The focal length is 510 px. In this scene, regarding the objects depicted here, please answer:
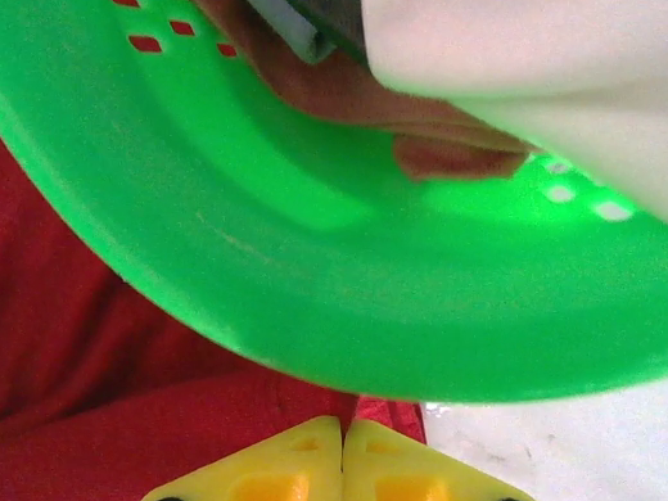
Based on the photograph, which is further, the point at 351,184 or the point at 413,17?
the point at 351,184

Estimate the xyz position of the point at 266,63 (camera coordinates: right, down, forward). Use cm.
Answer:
(-1.3, -3.6, 9.6)

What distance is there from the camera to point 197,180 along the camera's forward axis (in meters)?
0.078

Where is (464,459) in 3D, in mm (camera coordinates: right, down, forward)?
(46, 73, 175)

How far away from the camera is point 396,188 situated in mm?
94

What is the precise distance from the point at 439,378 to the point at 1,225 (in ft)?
0.477

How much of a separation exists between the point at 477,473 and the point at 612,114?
0.052 m

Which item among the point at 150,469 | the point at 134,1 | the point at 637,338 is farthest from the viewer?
the point at 150,469

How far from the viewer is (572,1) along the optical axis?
0.207 ft

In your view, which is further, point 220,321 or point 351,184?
point 351,184

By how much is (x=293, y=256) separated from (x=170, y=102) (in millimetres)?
33

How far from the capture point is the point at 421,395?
67 mm

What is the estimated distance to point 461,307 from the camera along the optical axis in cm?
7.1

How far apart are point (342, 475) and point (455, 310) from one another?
0.028m

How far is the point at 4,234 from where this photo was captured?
0.153 meters

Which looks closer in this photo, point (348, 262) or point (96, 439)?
point (348, 262)

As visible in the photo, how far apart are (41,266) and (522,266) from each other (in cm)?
14.4

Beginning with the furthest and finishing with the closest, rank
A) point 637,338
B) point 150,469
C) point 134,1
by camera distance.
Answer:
point 150,469 > point 134,1 > point 637,338

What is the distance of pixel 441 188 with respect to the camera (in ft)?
0.309

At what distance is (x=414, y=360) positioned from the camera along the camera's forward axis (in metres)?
0.068

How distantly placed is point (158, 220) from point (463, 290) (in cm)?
4.4

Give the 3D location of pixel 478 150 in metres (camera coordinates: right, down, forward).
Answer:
(0.027, -0.018, 0.093)

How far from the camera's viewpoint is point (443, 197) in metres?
0.092
